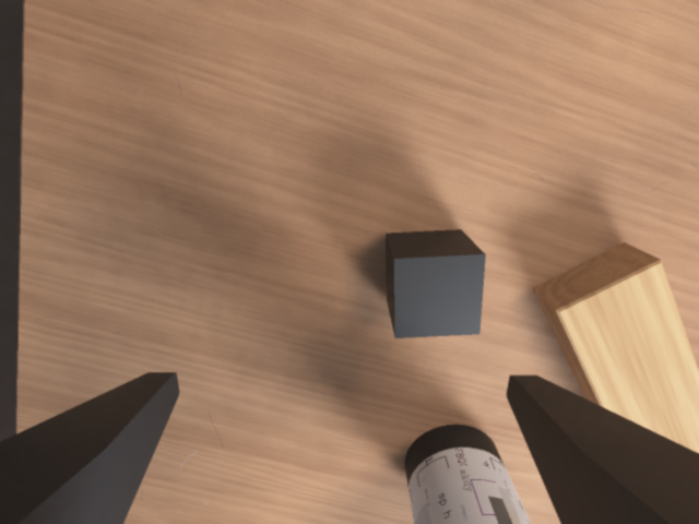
**Question:** Tell me the gap between the fingertips and the block seen at (627, 341). (Unit: millimeters)
**Answer:** 126 mm

**Question:** How far do I need to slide sideways to line up with the block seen at (434, 283) in millimeters?
**Answer:** Right: 32 mm

**Question:** how far forward along the approach axis is the block seen at (434, 283) relative to the finger tips
(Unit: millimeters)
**Answer:** 45 mm

**Question:** Should the TCP slide left or right to align with the spot at pixel (101, 97)?
**Answer:** Left

**Question:** Tell me how much farther the gripper must advance to line up with the spot at pixel (28, 333). (Unit: millimeters)
**Answer:** 77 mm

**Question:** Which way to the spot at pixel (28, 333) from the tool tip, left or right?
**Answer:** Left

